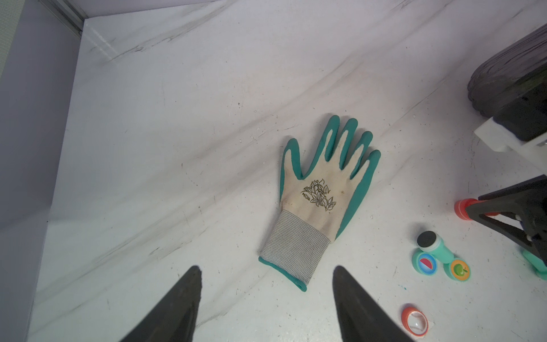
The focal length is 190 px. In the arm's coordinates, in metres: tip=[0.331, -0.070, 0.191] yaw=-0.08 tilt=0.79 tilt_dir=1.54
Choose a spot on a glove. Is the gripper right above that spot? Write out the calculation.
Glove: pixel (322, 197)
Going straight down, the gripper lands at: (276, 251)
Error right in the image ≈ 0.063 m
Error up in the image ≈ 0.064 m
Image right, in the arm's axes = (cos(yaw), sin(yaw)) = (cos(-0.08), sin(-0.08)) = (0.997, -0.080)
Image up, in the arm's axes = (-sin(yaw), cos(yaw)) = (0.080, 0.997)
Move = error right · image right + error up · image up = 0.063 · (0.997, -0.080) + 0.064 · (0.080, 0.997) = (0.068, 0.059) m
Target = tip + move = (0.331, -0.070) + (0.068, 0.059) = (0.399, -0.011) m
Distance to move = √(0.068² + 0.059²) = 0.090 m
Lined up (within 0.02 m)? 0.090 ≥ 0.02, so no
